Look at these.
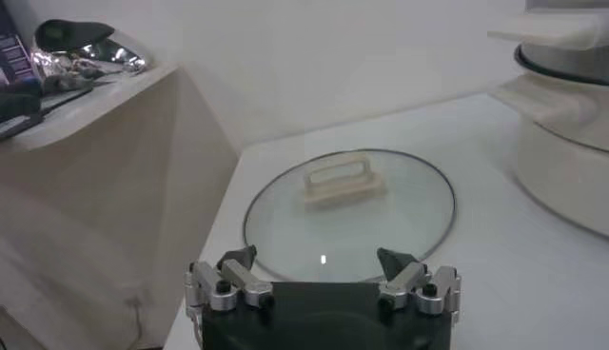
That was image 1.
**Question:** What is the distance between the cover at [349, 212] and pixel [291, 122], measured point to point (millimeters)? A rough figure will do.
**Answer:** I'd say 297 mm.

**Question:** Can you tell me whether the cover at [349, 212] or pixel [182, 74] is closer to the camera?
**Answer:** The cover at [349, 212], I think.

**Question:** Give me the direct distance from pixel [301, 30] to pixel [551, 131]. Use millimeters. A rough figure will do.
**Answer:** Estimated: 421 mm.

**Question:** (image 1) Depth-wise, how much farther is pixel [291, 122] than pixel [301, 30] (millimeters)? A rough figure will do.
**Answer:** The gap is 92 mm.

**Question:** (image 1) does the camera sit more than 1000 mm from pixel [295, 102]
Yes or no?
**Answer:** No

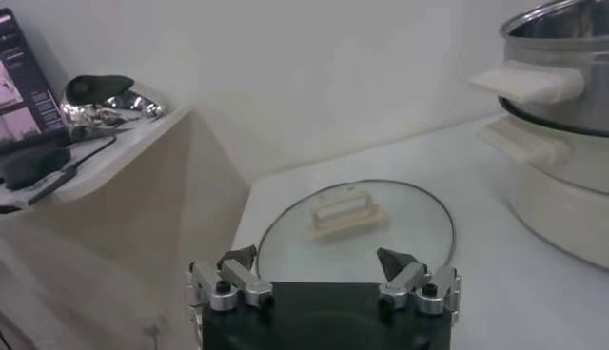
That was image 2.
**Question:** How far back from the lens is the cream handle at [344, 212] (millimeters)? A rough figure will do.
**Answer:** Roughly 442 mm from the viewpoint.

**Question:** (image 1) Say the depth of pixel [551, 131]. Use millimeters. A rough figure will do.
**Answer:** The depth is 300 mm.

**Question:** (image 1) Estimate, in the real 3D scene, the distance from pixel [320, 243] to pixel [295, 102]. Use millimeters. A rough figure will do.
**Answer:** I'd say 342 mm.

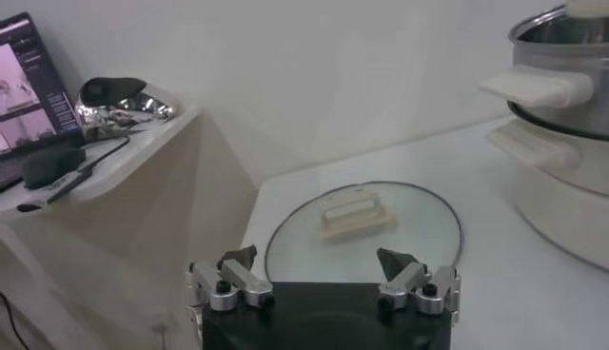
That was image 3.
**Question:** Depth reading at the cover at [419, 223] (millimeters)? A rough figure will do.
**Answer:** The camera is 448 mm from the cover at [419, 223].

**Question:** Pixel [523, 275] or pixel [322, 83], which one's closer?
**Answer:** Pixel [523, 275], it seems.

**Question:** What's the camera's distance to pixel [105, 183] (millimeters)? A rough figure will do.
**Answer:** Looks like 388 mm.

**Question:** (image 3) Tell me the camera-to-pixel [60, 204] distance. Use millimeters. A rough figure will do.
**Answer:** The camera is 369 mm from pixel [60, 204].

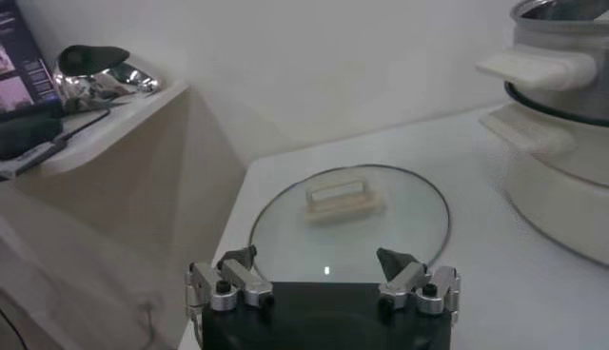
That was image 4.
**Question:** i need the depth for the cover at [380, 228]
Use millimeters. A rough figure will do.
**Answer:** The camera is 421 mm from the cover at [380, 228].

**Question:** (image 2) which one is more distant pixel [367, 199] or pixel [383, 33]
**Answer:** Pixel [383, 33] is the more distant one.

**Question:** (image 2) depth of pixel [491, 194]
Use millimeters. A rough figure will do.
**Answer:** Estimated at 442 mm.

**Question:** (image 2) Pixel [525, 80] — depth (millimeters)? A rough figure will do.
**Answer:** I'd say 264 mm.

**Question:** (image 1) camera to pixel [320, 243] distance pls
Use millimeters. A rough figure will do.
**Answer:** About 381 mm.

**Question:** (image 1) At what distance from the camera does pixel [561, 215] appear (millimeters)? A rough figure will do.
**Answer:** Depth: 327 mm.

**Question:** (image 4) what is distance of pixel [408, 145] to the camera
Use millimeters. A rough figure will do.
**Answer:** Pixel [408, 145] sits about 574 mm away.

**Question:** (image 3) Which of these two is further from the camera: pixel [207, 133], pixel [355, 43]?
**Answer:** That would be pixel [207, 133].

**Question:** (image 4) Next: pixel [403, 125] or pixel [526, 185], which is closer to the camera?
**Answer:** Pixel [526, 185].

